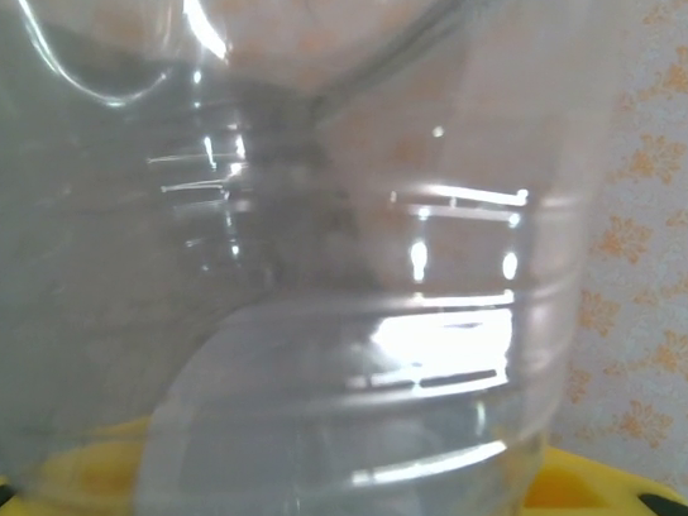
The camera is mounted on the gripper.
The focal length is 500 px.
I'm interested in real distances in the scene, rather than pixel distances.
distance from pixel (622, 501) to pixel (635, 388) is roughly 63 centimeters
Pixel (622, 501) has a depth from the camera of 6 centimeters.
The actual distance between pixel (686, 19) and pixel (640, 201) is close to 19 centimeters.
The camera sees pixel (635, 388) at a depth of 60 centimeters.
Pixel (632, 191) appears at a camera distance of 57 centimeters.
The real-world distance between pixel (632, 191) and pixel (586, 221) is approximately 6 centimeters.
